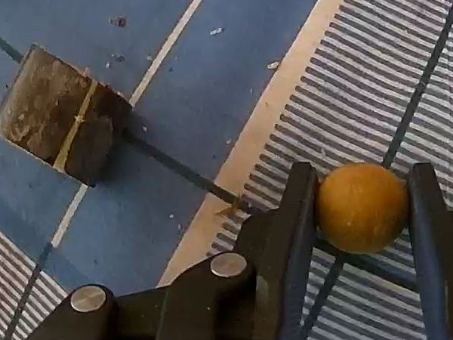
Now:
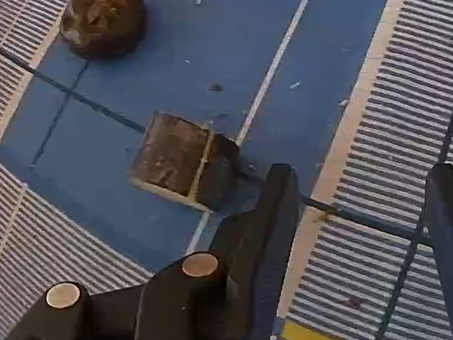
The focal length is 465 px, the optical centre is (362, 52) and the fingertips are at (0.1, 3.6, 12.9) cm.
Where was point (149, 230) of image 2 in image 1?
[20, 193]
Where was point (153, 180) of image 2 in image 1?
[14, 137]
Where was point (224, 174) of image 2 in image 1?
[106, 138]
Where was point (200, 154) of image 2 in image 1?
[76, 109]
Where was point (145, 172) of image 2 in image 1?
[7, 125]
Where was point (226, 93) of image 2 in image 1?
[131, 30]
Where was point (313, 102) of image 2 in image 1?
[236, 57]
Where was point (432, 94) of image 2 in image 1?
[390, 73]
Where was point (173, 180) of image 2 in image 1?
[37, 140]
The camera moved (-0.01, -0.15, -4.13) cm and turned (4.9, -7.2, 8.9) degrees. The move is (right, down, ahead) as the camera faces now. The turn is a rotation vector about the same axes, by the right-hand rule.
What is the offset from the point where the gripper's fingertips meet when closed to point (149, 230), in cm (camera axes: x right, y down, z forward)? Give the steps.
Match in image 1: (20, 193)
Lens distortion: too large to triangulate
Depth: about 16.0 cm
Right of the camera: about -8.4 cm
Down from the camera: about 7.0 cm
Offset = (right, down, depth) - fingertips = (-8.4, 7.0, 16.0) - (0.1, 3.6, 12.9) = (-8.5, 3.4, 3.1) cm
If I closed now, would that point be between the fingertips? no
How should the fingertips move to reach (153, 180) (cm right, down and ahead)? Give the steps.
Match in image 1: (14, 137)
Lens distortion: too large to triangulate
Depth: about 13.7 cm
Right of the camera: about -6.8 cm
Down from the camera: about 4.2 cm
Offset = (right, down, depth) - fingertips = (-6.8, 4.2, 13.7) - (0.1, 3.6, 12.9) = (-6.9, 0.6, 0.8) cm
If I closed now, would that point be between the fingertips? no
